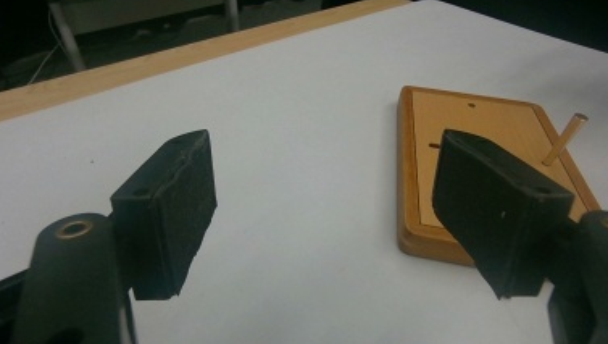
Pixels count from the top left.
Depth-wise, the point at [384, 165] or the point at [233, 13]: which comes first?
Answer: The point at [384, 165].
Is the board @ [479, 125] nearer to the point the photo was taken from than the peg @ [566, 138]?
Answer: No.
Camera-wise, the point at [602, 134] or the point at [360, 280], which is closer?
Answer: The point at [360, 280].
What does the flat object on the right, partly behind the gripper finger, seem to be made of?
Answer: It seems to be made of wood.
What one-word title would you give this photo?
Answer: Gripper
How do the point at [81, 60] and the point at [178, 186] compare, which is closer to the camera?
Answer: The point at [178, 186].
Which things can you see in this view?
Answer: A dark two-fingered gripper, a wooden board with a peg sticking out of it, and a white tabletop with a light brown edge.
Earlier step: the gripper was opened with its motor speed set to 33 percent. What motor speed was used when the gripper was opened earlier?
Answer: 33 percent
